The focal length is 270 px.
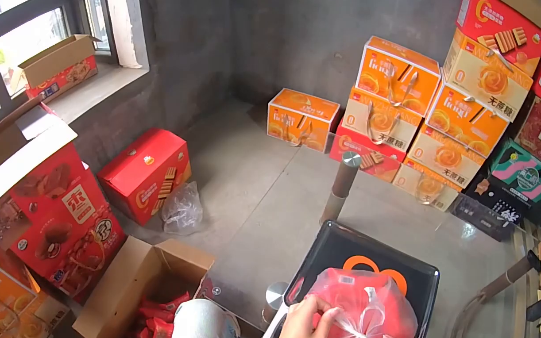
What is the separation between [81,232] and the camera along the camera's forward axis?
0.86 m

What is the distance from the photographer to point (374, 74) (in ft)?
4.01

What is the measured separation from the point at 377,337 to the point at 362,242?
0.977 feet

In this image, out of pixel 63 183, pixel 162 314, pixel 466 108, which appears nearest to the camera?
pixel 63 183

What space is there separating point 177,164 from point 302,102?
32.15 inches

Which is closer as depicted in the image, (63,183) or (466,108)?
(63,183)

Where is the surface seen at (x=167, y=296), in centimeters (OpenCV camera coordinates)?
(-39.3, 48.7, 90.9)

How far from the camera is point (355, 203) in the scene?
4.736 feet

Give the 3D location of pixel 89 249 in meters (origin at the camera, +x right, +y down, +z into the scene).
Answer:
(-0.747, 0.324, 0.910)

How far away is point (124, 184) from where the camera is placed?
1079 millimetres

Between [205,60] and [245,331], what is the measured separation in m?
1.48

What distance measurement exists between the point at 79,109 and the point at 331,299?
1.17 meters

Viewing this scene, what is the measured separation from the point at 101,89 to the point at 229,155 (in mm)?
819

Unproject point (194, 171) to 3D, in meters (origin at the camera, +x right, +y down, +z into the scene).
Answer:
(-0.420, 0.011, 1.464)

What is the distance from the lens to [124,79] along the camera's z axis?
116.2 cm

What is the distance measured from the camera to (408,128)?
1292mm

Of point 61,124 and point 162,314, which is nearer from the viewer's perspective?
point 61,124

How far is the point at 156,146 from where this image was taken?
1256 millimetres

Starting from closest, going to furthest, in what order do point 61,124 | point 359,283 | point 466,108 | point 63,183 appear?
point 359,283 → point 61,124 → point 63,183 → point 466,108

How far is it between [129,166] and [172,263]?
53.7 centimetres

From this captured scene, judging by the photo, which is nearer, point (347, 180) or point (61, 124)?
point (61, 124)

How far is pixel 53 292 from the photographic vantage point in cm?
73.7

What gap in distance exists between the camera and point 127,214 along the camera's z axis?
115.0 cm
